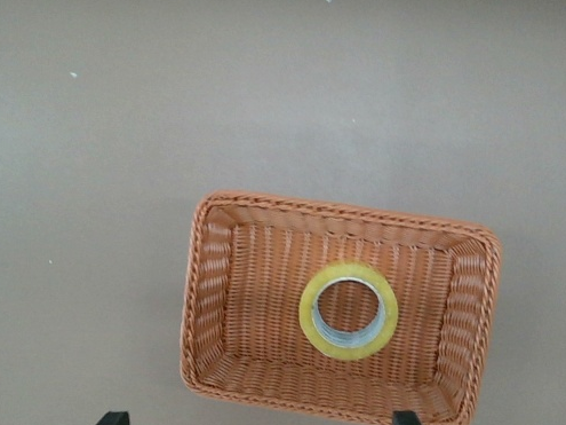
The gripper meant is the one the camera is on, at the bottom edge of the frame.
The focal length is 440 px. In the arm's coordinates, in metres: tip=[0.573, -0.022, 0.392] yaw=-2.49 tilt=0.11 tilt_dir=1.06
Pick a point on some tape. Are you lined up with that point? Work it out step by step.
Tape: at (341, 345)
Spot straight below the gripper: (315, 261)
Offset right in the image ≈ 0.031 m
Offset up in the image ≈ -0.091 m
Image right, in the arm's axes = (cos(yaw), sin(yaw)) = (cos(-2.49), sin(-2.49)) = (-0.795, -0.606)
Image up, in the arm's axes = (-sin(yaw), cos(yaw)) = (0.606, -0.795)
Move = offset right * image right + offset up * image up = 0.031 * (-0.795, -0.606) + (-0.091) * (0.606, -0.795) = (-0.080, 0.054) m
New position = tip + move = (0.573, -0.022) + (-0.080, 0.054) = (0.493, 0.032) m
Length of the move = sqrt((-0.080)^2 + 0.054^2) = 0.097 m
Lined up (within 0.02 m)? 0.097 >= 0.02, so no
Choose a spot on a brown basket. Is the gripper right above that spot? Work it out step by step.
Brown basket: at (260, 245)
Spot straight below the gripper: (315, 261)
Offset right in the image ≈ -0.068 m
Offset up in the image ≈ 0.020 m
Image right, in the arm's axes = (cos(yaw), sin(yaw)) = (cos(-2.49), sin(-2.49)) = (-0.795, -0.606)
Image up, in the arm's axes = (-sin(yaw), cos(yaw)) = (0.606, -0.795)
Move = offset right * image right + offset up * image up = -0.068 * (-0.795, -0.606) + 0.020 * (0.606, -0.795) = (0.066, 0.025) m
New position = tip + move = (0.573, -0.022) + (0.066, 0.025) = (0.639, 0.003) m
Length of the move = sqrt(0.066^2 + 0.025^2) = 0.071 m
Lined up (within 0.02 m)? 0.071 >= 0.02, so no
